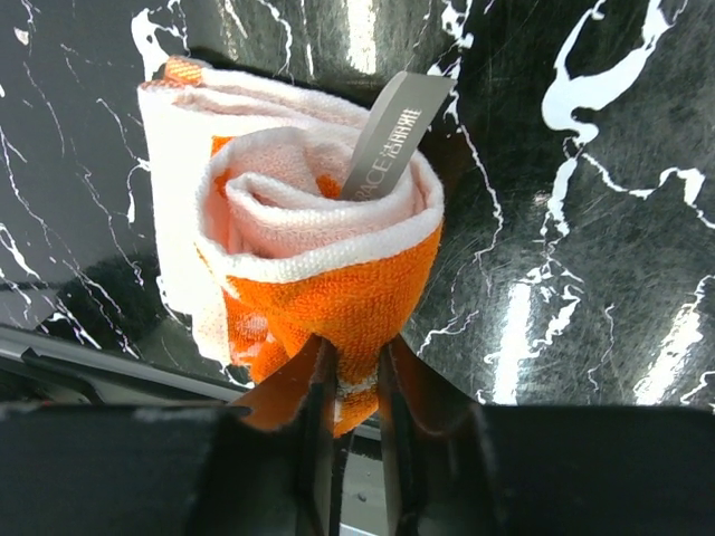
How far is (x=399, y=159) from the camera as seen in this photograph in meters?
0.116

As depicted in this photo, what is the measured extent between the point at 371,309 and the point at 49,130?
168mm

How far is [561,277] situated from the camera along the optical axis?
14.7cm

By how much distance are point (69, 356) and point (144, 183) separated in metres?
0.223

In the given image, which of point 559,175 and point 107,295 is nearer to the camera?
point 559,175

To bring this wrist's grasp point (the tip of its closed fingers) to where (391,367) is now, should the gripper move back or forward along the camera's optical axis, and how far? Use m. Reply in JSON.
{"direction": "back", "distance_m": 0.046}

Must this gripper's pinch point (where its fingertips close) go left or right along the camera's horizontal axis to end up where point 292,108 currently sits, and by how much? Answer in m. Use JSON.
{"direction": "left", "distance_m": 0.020}

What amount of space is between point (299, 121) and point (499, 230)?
7.2cm

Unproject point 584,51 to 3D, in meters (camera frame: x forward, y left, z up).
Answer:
(0.105, -0.054, 0.054)

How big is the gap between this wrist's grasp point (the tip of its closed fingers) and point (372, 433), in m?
0.137

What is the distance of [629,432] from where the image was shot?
3.3 centimetres

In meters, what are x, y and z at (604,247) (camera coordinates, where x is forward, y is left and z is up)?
(0.136, -0.076, 0.008)

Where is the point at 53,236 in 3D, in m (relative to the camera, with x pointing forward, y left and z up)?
(0.233, 0.166, 0.020)

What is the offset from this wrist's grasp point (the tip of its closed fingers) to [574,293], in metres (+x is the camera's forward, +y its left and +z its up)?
(0.000, -0.075, 0.012)

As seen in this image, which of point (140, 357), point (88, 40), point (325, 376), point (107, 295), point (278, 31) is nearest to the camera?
point (325, 376)

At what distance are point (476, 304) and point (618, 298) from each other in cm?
4.8

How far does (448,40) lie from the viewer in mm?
113

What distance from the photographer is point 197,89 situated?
136mm

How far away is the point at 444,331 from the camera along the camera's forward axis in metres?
0.182

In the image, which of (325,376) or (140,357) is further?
(140,357)

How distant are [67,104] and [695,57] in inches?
8.09

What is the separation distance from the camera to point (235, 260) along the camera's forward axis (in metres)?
0.100

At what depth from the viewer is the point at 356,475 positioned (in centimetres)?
29.1

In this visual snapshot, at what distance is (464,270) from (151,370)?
24.1cm

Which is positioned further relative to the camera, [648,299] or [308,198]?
[648,299]

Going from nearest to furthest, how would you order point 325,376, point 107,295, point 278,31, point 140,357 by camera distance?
point 325,376 < point 278,31 < point 107,295 < point 140,357

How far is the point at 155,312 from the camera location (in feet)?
0.813
